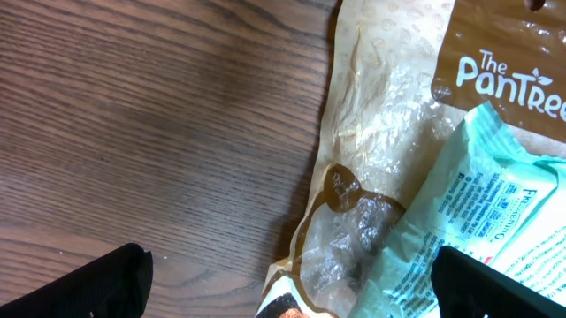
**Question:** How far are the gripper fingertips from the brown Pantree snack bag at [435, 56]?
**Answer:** ~3.9 inches.

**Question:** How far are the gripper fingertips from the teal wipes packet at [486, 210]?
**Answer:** ~2.7 inches.

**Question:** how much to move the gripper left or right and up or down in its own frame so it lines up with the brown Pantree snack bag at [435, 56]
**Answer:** 2.4 inches to the right / 2.3 inches up.

